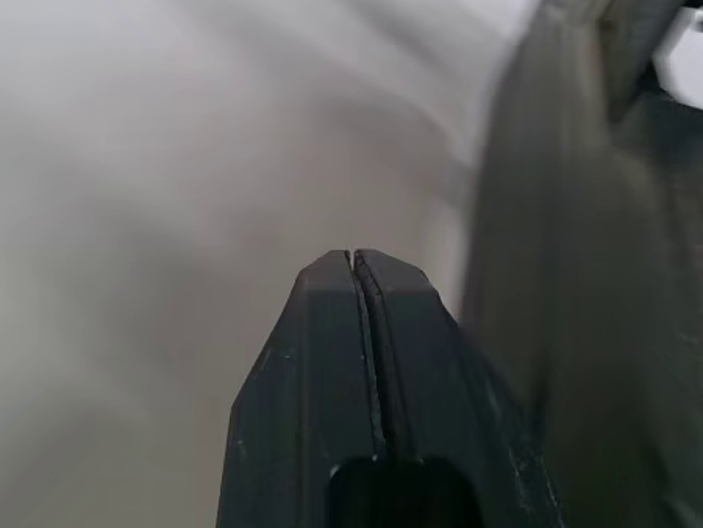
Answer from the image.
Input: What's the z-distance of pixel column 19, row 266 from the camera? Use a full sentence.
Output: The distance from the camera to pixel column 19, row 266 comes out to 5.0 inches.
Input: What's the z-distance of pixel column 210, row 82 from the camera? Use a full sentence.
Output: The distance from the camera to pixel column 210, row 82 comes out to 7.4 inches.
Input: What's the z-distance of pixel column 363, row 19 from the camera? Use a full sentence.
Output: The distance from the camera to pixel column 363, row 19 comes out to 9.9 inches.
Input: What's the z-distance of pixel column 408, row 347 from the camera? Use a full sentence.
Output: The distance from the camera to pixel column 408, row 347 comes out to 2.7 inches.
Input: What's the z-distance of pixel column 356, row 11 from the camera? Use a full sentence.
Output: The distance from the camera to pixel column 356, row 11 comes out to 10.0 inches.
